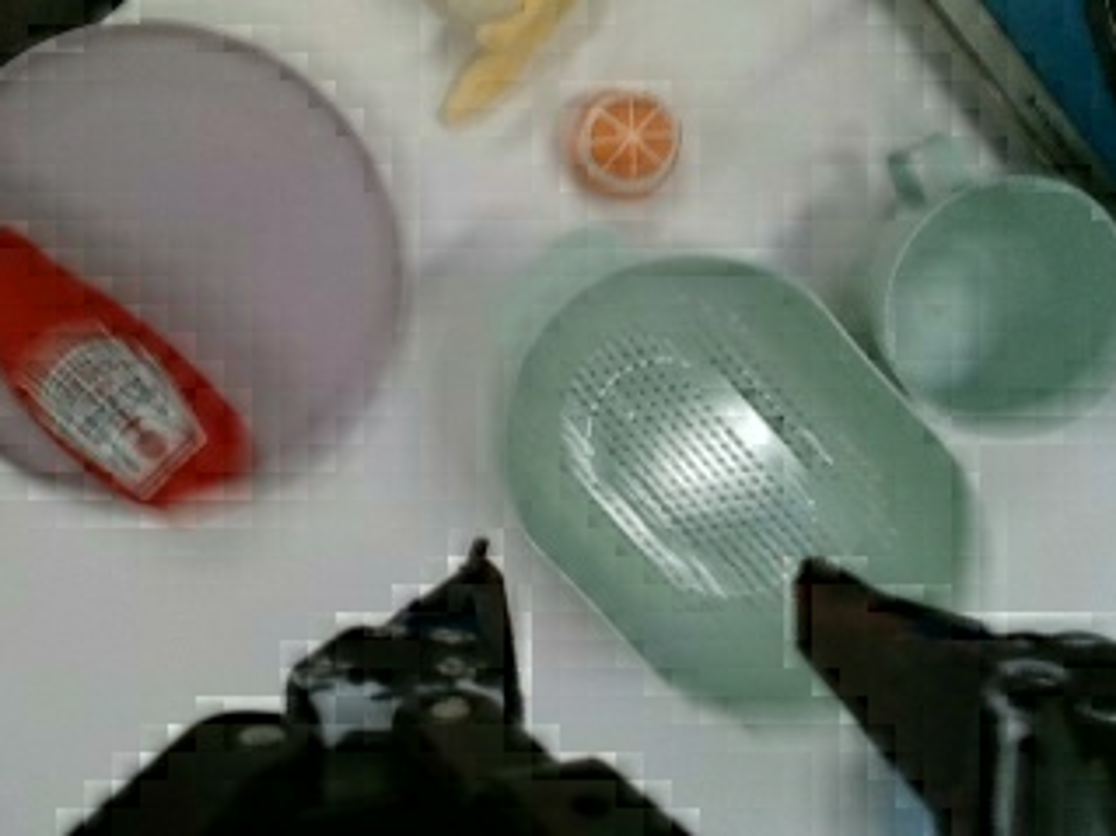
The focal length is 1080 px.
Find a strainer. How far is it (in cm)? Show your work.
Location: (736, 459)
Endpoints: (589, 597), (867, 357)
Span in pixels = sqrt((867 - 589)**2 + (597 - 357)**2) = 367 px
Real span ~ 17.9 cm
Distance from the camera = focal length * real span / span in pixels = 1080 * 17.9 / 367 = 52.7 cm
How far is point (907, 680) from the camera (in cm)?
14.4
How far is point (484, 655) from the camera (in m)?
0.12
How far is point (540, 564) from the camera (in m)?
0.57
